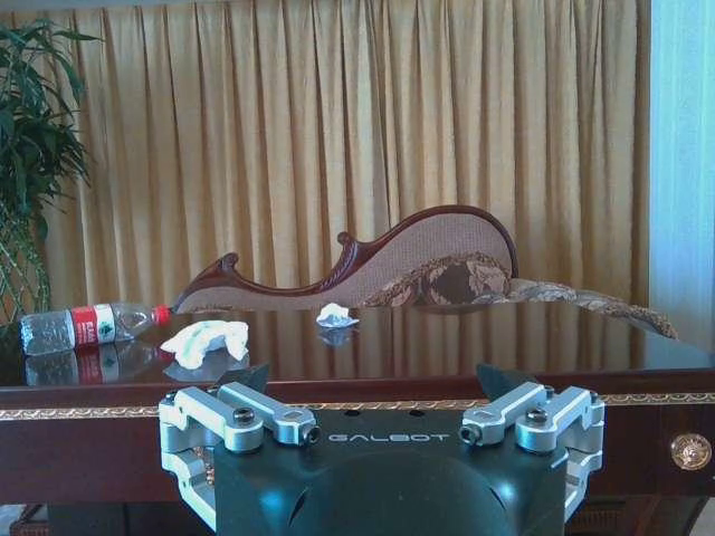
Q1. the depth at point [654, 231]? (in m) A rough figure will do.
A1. 2.15 m

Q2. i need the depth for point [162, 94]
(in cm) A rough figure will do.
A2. 256 cm

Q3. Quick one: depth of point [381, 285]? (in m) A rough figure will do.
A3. 2.02 m

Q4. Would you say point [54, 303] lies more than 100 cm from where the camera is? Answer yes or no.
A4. Yes

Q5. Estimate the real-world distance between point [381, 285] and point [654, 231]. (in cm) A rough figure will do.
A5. 139 cm

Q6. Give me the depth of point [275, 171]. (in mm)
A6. 2580 mm

